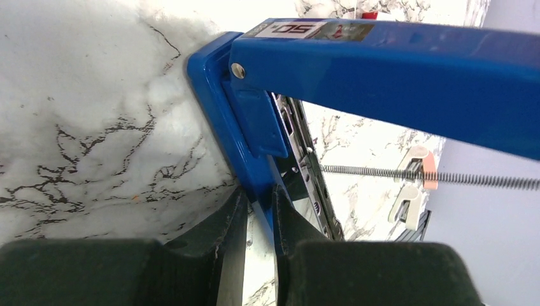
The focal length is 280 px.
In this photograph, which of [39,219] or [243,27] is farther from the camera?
[243,27]

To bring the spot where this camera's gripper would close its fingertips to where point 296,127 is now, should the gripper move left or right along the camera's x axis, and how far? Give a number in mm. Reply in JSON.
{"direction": "right", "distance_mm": 18}

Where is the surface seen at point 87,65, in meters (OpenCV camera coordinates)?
(-0.056, -0.027, 0.083)

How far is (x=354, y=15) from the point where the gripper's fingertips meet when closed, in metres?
0.14

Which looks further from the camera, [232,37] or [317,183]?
[317,183]

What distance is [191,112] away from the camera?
0.378ft

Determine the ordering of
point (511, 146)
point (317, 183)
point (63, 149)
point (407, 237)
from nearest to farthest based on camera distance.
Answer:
point (511, 146) < point (63, 149) < point (317, 183) < point (407, 237)

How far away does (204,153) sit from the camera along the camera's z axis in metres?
0.13

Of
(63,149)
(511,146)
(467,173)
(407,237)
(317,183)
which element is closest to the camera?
(511,146)

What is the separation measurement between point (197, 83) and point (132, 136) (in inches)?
1.22

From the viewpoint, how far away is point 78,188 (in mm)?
91

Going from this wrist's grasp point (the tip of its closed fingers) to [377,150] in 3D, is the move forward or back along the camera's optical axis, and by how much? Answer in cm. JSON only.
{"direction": "forward", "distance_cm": 15.2}

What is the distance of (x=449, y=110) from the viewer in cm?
6.6

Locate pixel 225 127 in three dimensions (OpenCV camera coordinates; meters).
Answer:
(-0.020, -0.012, 0.117)

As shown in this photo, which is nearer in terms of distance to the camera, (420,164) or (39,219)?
(39,219)

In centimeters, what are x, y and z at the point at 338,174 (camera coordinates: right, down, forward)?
(5.8, 1.6, 24.3)

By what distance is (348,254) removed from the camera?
3.3 centimetres

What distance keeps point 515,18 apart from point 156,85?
29.73 inches

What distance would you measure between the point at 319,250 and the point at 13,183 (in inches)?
3.61

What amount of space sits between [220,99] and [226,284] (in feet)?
0.22

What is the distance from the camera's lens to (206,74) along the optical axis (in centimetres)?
10.2

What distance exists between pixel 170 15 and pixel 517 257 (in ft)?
2.72

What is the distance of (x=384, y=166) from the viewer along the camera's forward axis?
0.34 meters

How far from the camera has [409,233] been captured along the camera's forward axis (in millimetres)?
605

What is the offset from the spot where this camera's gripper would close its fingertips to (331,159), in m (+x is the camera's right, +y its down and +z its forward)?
(0.055, -0.016, 0.075)

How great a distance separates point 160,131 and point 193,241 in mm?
52

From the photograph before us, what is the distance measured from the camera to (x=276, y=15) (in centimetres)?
13.4
